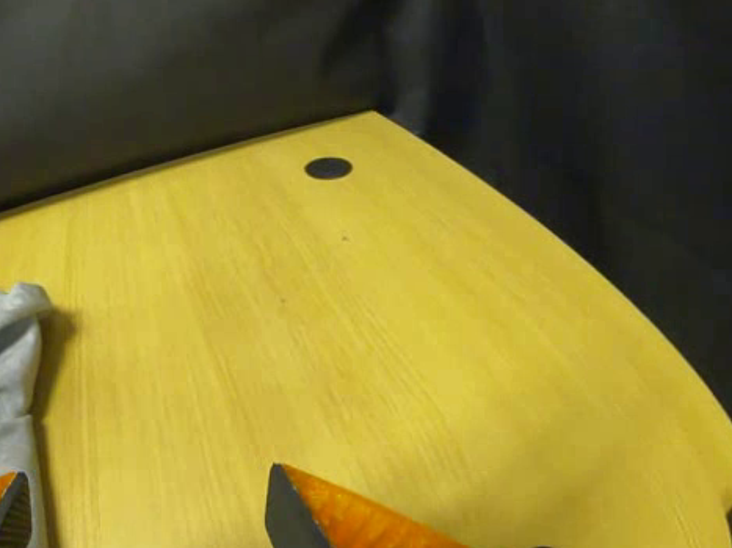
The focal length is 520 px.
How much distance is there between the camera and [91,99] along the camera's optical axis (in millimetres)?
517

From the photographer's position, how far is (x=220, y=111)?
617mm

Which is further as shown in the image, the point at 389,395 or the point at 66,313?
the point at 66,313

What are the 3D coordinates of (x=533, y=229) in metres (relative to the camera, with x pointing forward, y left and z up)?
(0.471, -0.169, 0.046)

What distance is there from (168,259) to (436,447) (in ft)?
1.044

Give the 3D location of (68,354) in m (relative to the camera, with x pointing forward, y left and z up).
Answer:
(0.349, 0.235, -0.078)

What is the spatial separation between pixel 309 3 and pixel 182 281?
454 millimetres

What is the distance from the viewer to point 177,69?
55.1cm

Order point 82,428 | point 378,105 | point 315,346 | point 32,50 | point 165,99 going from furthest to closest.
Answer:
1. point 378,105
2. point 165,99
3. point 32,50
4. point 315,346
5. point 82,428

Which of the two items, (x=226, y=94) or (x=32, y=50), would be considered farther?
(x=226, y=94)

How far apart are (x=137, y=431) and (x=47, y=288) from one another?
231mm

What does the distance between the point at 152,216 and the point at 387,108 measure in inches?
16.56

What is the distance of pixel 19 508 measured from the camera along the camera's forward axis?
0.100m

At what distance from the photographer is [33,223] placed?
521 mm

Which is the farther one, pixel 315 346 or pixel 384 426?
pixel 315 346

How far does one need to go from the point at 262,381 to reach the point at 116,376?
0.112m

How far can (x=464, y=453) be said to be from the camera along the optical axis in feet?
0.950

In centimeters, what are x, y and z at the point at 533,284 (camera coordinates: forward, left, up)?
(41.0, -14.6, -0.9)

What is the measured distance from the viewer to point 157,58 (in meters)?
0.530

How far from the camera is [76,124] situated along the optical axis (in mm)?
525

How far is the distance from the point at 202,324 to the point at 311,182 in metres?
0.254

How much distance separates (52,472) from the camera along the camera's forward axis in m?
0.259

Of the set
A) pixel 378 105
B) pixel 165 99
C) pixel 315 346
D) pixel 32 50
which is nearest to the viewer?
pixel 315 346
